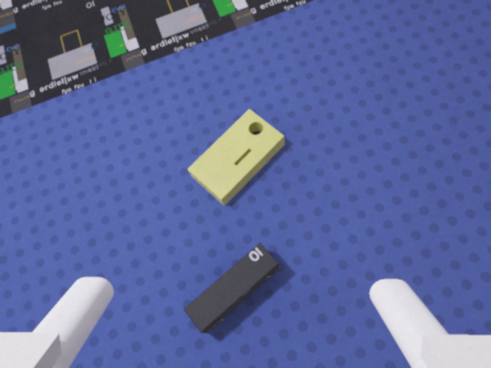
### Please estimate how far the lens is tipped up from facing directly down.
22 degrees.

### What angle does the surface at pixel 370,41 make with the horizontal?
0 degrees.

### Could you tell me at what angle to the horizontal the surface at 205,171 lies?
0 degrees.

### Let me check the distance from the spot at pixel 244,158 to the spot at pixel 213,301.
162 millimeters.

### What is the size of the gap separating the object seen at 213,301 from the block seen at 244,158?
68 millimeters.

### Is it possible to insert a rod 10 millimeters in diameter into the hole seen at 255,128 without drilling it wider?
Yes.

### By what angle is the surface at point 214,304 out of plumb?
90 degrees.

